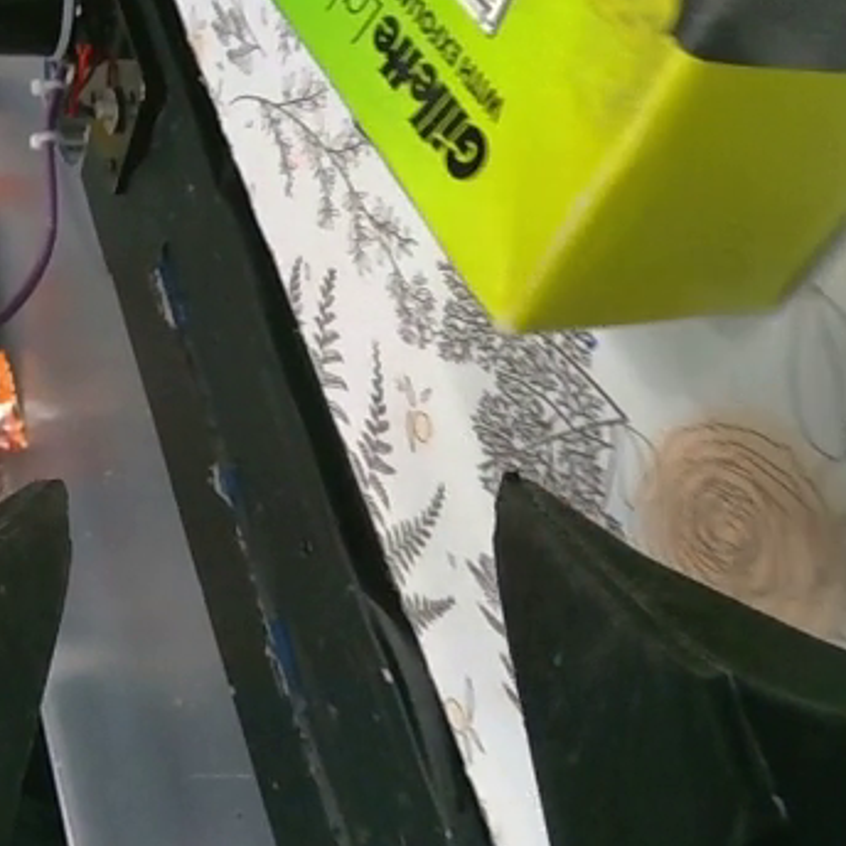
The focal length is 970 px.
Which direction and how far sideways to align the fingertips with the box at x=638, y=20?
Answer: Right by 0.039 metres.
What's the depth to the box at x=638, y=20?
Answer: 0.103 metres.
